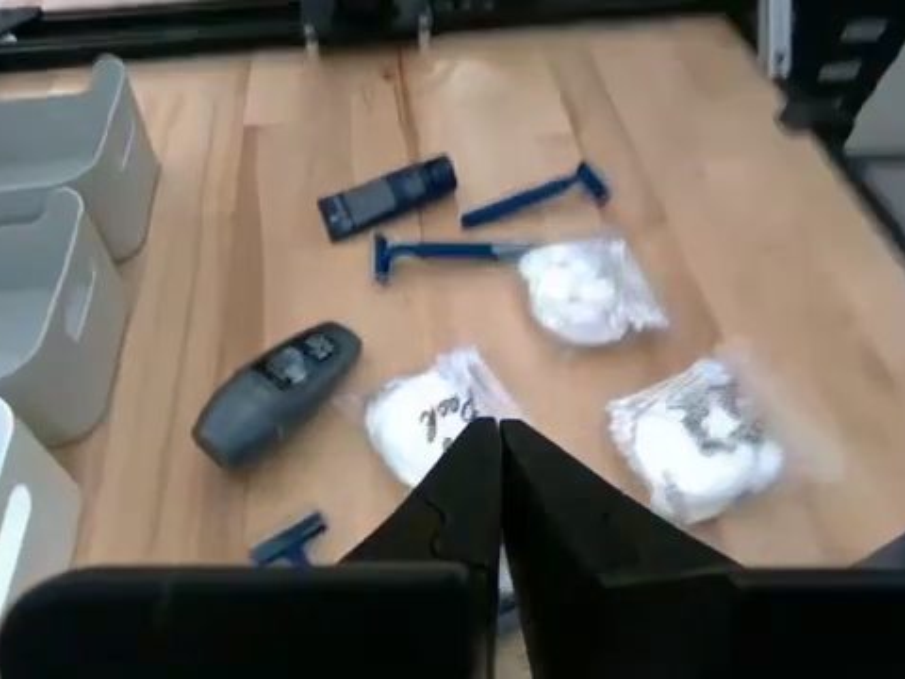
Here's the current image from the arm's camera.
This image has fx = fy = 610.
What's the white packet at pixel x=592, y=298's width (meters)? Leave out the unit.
0.078

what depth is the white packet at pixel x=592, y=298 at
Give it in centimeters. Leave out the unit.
37.9

